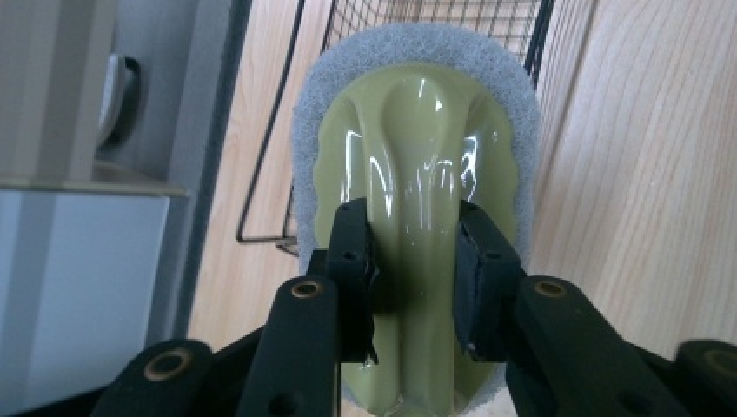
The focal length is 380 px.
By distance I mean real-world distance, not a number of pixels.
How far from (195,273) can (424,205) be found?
142.0 cm

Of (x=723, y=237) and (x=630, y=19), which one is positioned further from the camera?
(x=630, y=19)

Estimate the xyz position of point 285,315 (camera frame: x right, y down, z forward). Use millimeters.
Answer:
(-14, 19, 65)

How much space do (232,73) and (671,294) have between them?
1.290m

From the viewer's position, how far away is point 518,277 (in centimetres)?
7.6

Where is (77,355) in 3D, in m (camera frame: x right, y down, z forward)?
(-0.939, 0.479, 1.209)

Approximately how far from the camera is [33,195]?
0.993 meters

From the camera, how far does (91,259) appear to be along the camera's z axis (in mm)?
1156

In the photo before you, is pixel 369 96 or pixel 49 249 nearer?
pixel 369 96

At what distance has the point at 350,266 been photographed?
7.6 cm

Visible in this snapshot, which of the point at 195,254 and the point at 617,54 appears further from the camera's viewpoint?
the point at 195,254

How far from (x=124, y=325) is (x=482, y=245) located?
5.126 ft

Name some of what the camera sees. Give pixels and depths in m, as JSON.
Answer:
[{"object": "scrubber", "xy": [416, 174], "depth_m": 0.088}]

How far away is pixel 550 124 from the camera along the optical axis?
264 millimetres

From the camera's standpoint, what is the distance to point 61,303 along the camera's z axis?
1127 millimetres

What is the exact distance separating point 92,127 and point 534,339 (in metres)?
1.336

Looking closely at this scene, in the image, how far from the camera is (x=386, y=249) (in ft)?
0.296

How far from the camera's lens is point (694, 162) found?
0.224 metres
